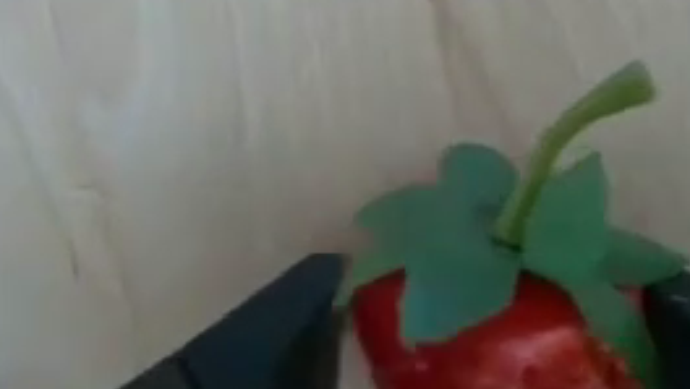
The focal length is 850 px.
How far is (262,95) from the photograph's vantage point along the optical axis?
0.333ft

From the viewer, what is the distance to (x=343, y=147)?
102mm

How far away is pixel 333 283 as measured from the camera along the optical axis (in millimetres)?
97

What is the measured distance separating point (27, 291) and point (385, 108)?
0.05 m

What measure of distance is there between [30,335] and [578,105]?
73 mm

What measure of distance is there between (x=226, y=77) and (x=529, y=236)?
0.132ft

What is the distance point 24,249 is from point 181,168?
2.2 centimetres

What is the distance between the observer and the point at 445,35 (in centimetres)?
9.9

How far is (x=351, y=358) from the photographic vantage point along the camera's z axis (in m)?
0.11

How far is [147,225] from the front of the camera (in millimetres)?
105

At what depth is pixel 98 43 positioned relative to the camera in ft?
0.33

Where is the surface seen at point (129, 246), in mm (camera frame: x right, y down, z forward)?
(-26, 6, 105)

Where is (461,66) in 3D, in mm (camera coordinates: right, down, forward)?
(14, -15, 100)

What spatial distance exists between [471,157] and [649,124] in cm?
2.2

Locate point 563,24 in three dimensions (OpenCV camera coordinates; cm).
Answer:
(2.6, -2.0, 9.8)

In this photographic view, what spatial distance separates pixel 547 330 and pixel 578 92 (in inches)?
1.20

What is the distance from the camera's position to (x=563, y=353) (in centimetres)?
8.5

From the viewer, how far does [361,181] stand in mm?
102
